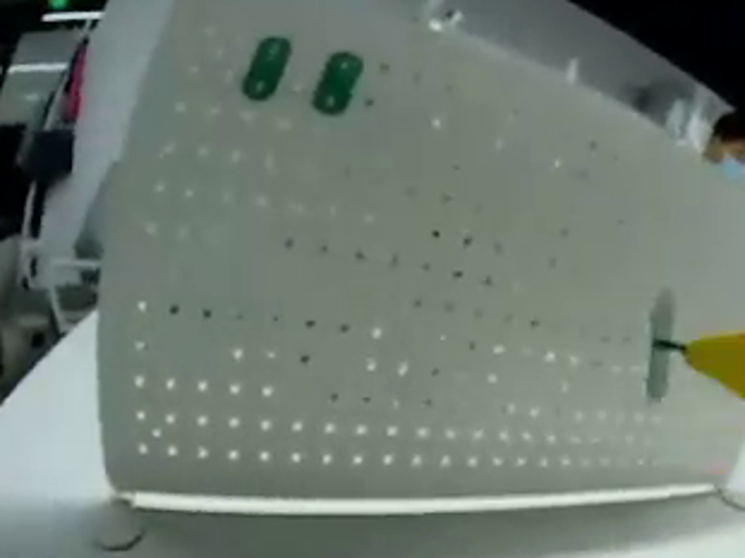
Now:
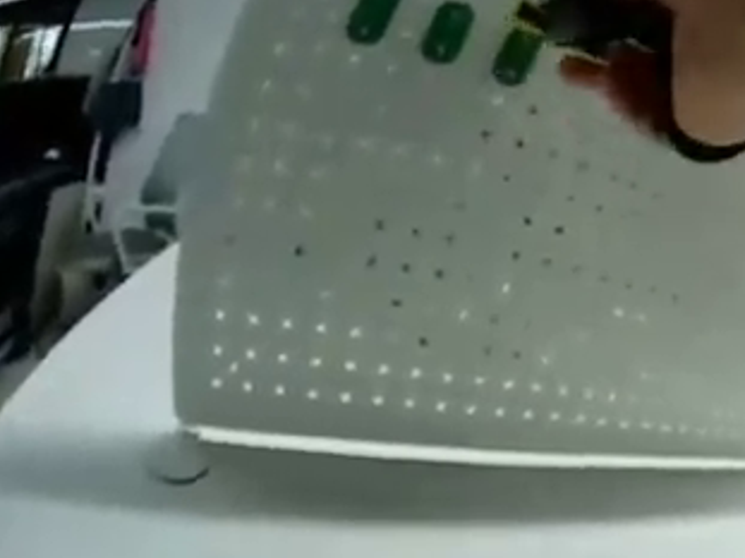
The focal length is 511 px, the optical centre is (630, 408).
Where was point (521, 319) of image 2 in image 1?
[430, 366]
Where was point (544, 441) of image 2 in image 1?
[465, 486]
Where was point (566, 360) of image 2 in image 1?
[479, 403]
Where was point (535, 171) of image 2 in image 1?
[433, 216]
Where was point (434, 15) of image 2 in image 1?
[324, 68]
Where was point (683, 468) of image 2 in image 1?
[612, 500]
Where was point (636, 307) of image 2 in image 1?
[545, 345]
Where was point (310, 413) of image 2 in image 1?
[233, 474]
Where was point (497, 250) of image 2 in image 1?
[400, 299]
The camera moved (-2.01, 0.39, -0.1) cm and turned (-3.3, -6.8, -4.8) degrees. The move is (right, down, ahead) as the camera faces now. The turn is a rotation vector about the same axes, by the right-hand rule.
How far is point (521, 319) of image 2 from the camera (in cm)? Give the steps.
In image 1: (430, 366)
Lens distortion: too large to triangulate
Depth ≈ 38.1 cm
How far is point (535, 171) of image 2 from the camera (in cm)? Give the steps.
In image 1: (433, 216)
Lens distortion: too large to triangulate
Depth ≈ 32.7 cm
